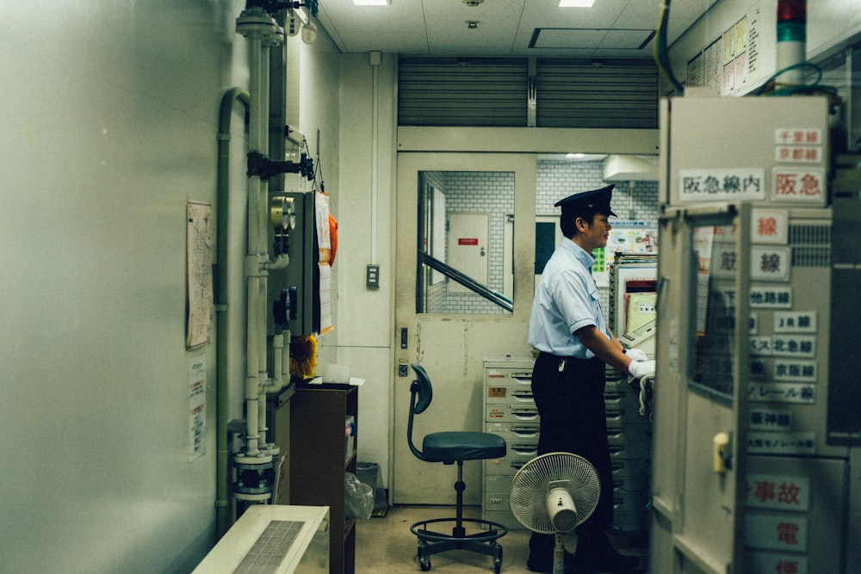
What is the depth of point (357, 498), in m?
3.570
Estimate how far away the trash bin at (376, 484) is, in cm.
448.4
